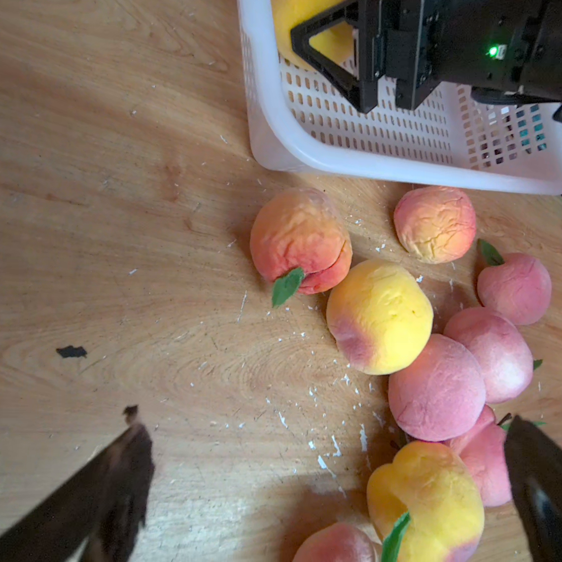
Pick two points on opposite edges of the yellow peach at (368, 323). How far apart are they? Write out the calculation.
Actual span ≈ 7.1 cm
Edge pixels: (337, 345), (420, 289)
Span in the image = sqrt((420 - 337)^2 + (345 - 289)^2) = 100 px
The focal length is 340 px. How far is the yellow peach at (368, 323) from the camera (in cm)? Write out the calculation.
Depth = focal length * actual span / span in the image = 340 * 7.1 / 100 = 24.1 cm
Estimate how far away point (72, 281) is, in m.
0.19
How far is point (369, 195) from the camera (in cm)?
33.3
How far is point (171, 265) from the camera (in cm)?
22.4
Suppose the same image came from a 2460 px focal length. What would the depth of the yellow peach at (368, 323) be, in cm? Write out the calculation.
Depth = focal length * actual span / span in the image = 2460 * 7.1 / 100 = 174.7 cm
